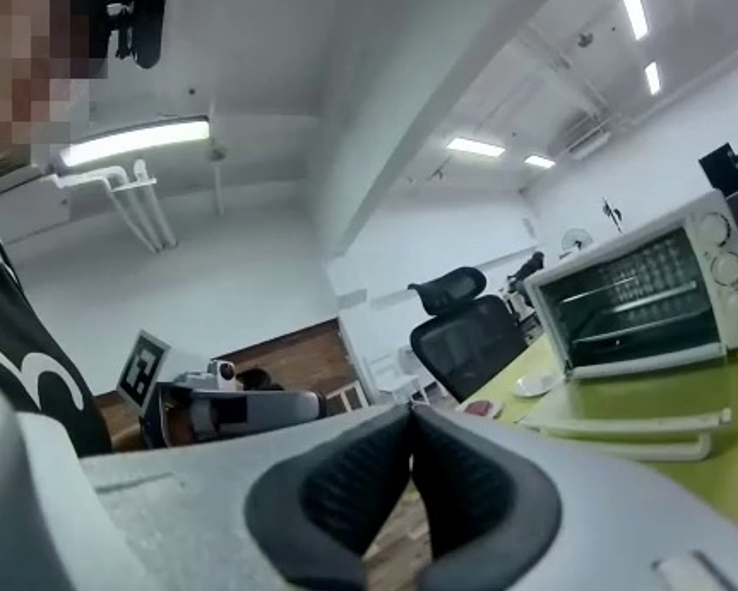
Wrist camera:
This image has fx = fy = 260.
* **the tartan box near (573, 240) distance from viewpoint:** can't see any tartan box
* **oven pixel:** (648, 293)
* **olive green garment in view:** N
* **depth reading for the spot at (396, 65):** 135 cm
